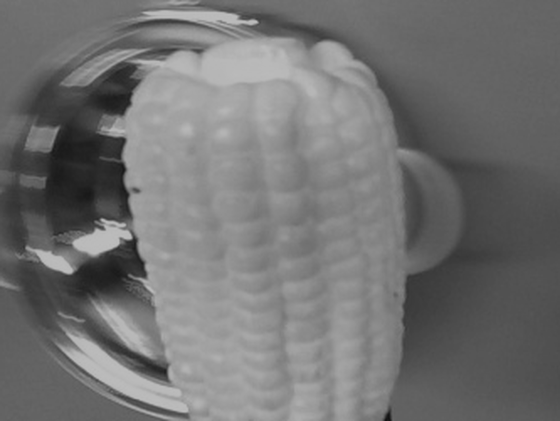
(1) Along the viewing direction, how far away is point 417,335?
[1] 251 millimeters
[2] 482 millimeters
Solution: [2] 482 millimeters
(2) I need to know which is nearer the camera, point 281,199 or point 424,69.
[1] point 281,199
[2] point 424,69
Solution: [1] point 281,199
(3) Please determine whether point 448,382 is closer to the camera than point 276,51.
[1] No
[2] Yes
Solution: [1] No
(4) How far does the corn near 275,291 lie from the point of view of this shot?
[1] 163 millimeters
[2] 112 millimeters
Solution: [2] 112 millimeters
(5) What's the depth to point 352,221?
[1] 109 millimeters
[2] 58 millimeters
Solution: [1] 109 millimeters
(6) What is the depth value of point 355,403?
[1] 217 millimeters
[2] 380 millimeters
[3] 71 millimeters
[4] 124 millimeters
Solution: [4] 124 millimeters
